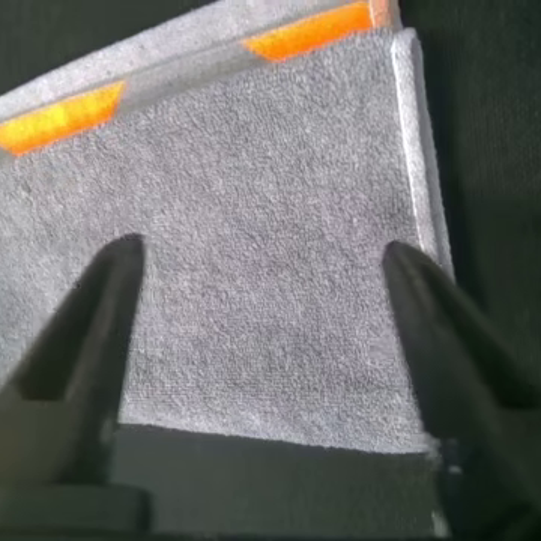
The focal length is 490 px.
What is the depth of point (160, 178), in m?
0.22
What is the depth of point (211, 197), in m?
0.21
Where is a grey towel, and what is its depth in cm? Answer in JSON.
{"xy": [266, 173], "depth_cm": 19.9}
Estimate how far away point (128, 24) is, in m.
0.21
